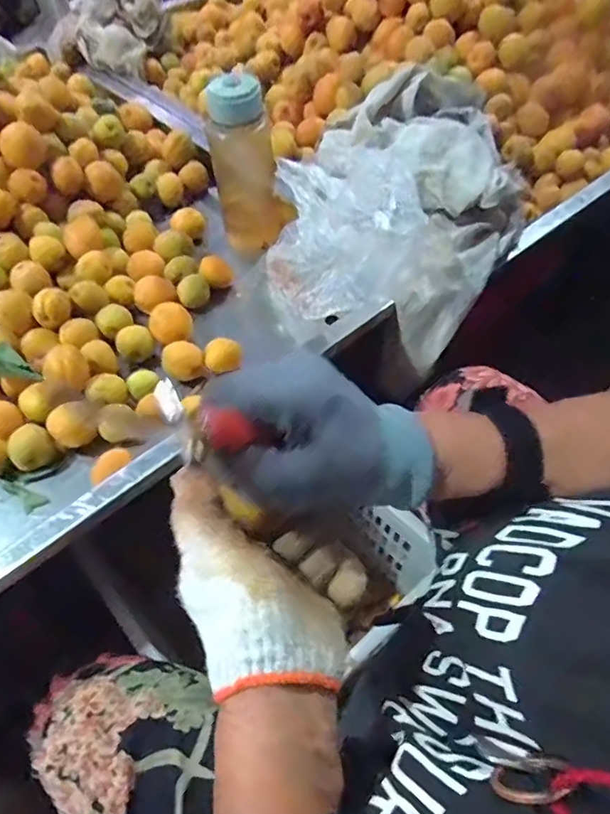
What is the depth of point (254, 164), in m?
0.66
